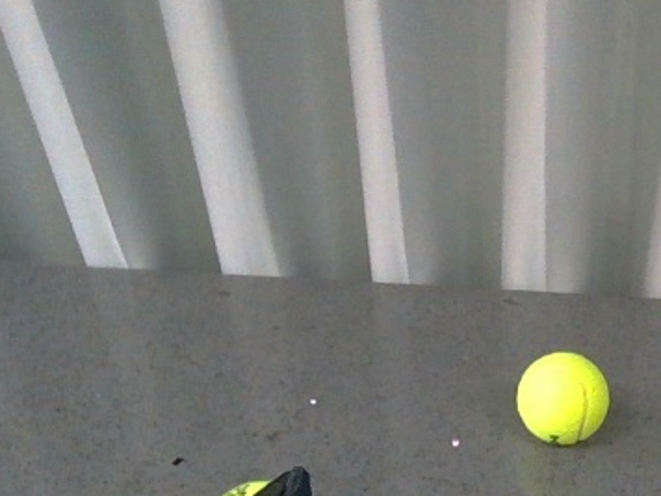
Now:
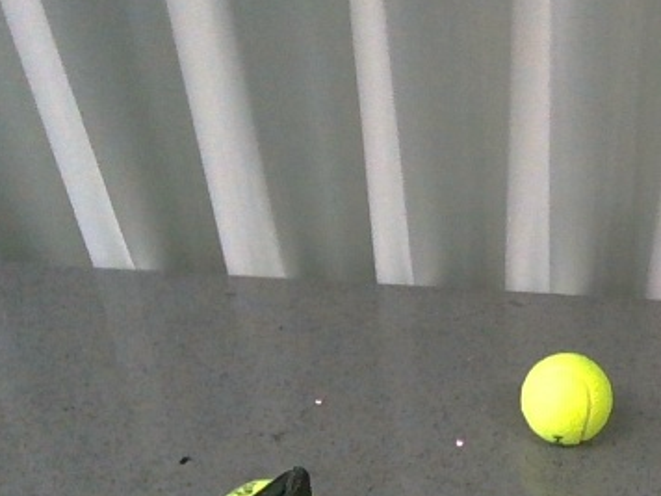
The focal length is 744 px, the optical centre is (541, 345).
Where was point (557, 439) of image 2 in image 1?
[554, 439]
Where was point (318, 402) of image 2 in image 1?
[313, 402]
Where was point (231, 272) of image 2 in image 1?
[225, 271]
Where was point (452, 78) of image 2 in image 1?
[447, 76]
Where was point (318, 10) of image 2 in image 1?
[312, 7]
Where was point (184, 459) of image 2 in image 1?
[178, 460]
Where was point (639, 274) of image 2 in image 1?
[636, 272]
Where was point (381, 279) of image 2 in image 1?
[376, 278]
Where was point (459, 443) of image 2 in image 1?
[455, 442]
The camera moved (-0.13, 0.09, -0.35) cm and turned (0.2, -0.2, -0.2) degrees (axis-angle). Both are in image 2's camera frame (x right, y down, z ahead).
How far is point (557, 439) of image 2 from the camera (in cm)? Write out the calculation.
Same point in image 1: (554, 439)
Lens distortion: small
Corrected for the turn = (554, 439) rotated by (-0.2, 0.2, 0.2) degrees = (556, 442)
Shift in y = 442 - 439 = 3 px, too small to triangulate
Depth by eye ~ 53.8 cm
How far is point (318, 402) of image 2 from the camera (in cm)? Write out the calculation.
Same point in image 1: (313, 402)
Lens distortion: small
Corrected for the turn = (313, 402) rotated by (-0.2, 0.2, 0.2) degrees = (316, 404)
Shift in x = 316 - 318 = -2 px, too small to triangulate
Depth by eye ~ 58.3 cm
